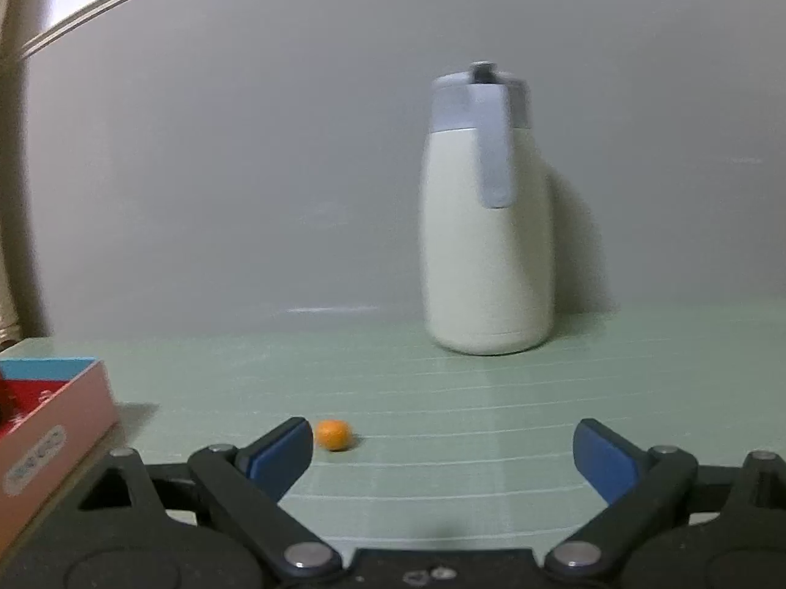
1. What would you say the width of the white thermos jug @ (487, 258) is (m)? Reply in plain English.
The white thermos jug @ (487, 258) has a width of 0.127 meters.
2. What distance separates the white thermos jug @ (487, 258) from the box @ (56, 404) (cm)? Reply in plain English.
distance from the white thermos jug @ (487, 258) to the box @ (56, 404) is roughly 38.7 centimeters
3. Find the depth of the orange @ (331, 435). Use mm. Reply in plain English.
Looking through the camera, the orange @ (331, 435) is about 292 millimeters away.
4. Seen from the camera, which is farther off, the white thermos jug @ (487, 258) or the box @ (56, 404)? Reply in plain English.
For the white thermos jug @ (487, 258) versus the box @ (56, 404), the deeper object is the white thermos jug.
